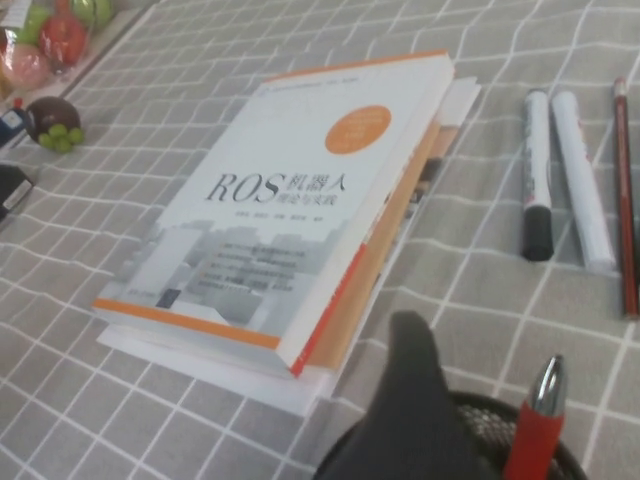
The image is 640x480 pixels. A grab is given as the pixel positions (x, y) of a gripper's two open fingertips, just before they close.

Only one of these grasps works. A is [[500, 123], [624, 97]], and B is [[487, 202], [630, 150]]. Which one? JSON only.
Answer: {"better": "B", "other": "off_balance"}

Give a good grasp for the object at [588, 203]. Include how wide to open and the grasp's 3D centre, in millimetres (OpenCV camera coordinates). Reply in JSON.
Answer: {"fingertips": [[507, 187], [612, 162]], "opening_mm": 60, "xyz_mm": [148, -43, 366]}

